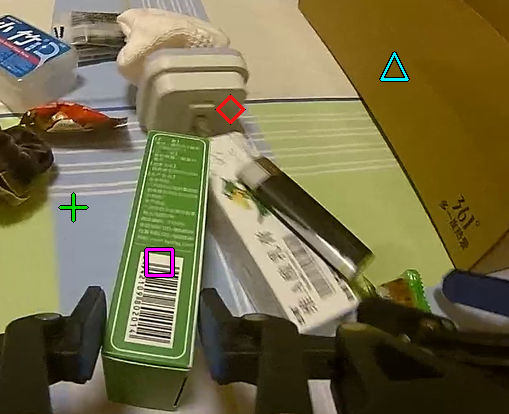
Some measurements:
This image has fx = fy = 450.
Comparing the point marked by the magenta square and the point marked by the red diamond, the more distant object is the point marked by the red diamond.
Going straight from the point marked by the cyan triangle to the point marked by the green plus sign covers 9.9 inches.
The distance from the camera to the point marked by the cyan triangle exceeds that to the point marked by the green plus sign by 3.4 inches.
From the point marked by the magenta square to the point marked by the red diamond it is 5.3 inches.
